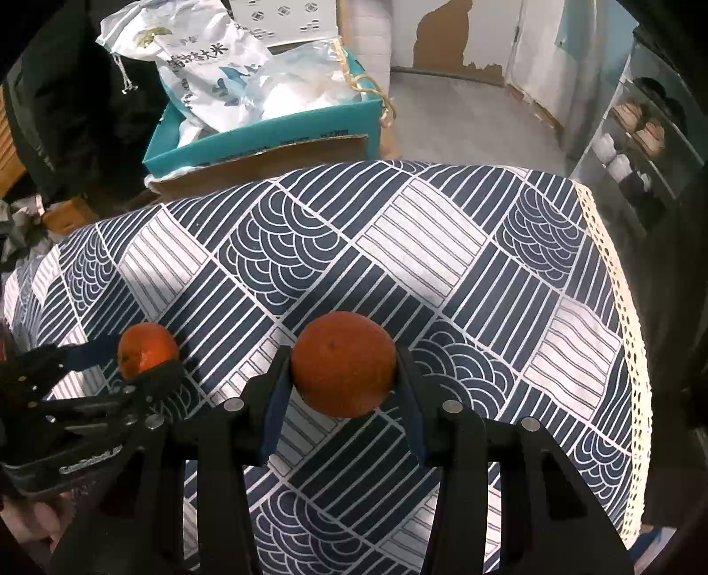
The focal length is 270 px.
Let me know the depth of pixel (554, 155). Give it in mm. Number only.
792
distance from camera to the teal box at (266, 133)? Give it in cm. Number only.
30.2
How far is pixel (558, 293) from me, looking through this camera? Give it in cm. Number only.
15.7
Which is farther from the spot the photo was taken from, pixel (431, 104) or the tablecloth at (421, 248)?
pixel (431, 104)
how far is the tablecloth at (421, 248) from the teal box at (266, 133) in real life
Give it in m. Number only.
0.258
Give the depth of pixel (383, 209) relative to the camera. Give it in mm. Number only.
185
